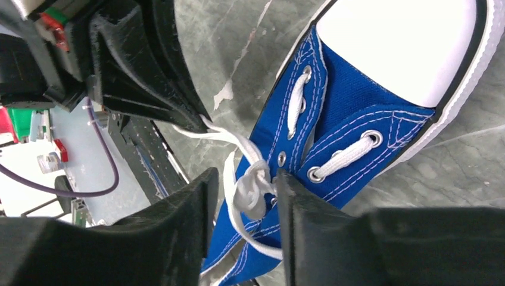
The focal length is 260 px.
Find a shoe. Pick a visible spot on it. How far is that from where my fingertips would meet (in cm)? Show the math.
Where the fingertips would meet: pixel (247, 174), depth ≈ 14.9 cm
Shoe: pixel (386, 62), depth ≈ 10.7 cm
Forward = object depth - fingertip depth = 10.7 - 14.9 = -4.2 cm
Right of the fingertips ≈ 6.0 cm
Down from the fingertips ≈ -5.2 cm
Total distance = √(forward² + right² + down²) = √((-4.2)² + 6.0² + (-5.2)²) = 9.0 cm
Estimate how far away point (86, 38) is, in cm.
11.3
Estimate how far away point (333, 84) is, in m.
0.127
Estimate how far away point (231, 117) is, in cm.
24.2
